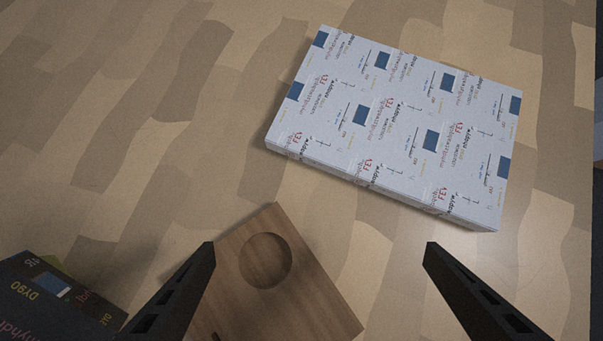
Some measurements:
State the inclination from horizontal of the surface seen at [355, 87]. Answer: about 0°
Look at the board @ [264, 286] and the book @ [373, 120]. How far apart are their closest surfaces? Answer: about 0.04 m
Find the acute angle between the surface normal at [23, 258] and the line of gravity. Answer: about 90°
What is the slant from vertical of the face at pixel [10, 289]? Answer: about 65°
